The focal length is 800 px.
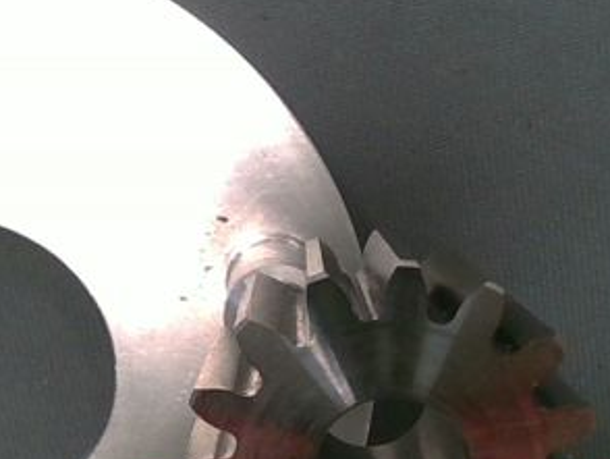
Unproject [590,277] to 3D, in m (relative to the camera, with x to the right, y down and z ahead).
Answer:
(0.050, 0.009, 0.141)

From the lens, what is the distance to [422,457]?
0.273 feet

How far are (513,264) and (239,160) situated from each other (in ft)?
0.169

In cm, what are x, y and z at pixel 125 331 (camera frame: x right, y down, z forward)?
(-2.9, 1.7, 12.9)

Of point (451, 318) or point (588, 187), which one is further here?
point (588, 187)

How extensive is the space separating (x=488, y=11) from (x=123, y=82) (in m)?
0.060

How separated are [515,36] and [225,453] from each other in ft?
0.291

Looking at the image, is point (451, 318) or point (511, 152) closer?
point (451, 318)

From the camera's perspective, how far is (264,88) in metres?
0.124

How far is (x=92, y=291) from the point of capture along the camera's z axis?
127 millimetres

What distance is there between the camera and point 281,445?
0.256ft

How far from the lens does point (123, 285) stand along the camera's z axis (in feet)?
0.418

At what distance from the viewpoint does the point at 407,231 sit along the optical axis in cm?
13.8

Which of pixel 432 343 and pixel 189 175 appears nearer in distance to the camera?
pixel 432 343

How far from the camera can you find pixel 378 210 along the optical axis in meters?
0.137

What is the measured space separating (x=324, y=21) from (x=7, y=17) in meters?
0.049

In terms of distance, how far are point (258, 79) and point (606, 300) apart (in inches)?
2.86

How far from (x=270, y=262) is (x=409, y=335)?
0.044 meters

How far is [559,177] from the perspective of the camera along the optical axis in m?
0.139

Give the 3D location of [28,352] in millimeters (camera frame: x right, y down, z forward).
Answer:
(-47, 21, 135)

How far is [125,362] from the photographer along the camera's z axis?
5.09 inches
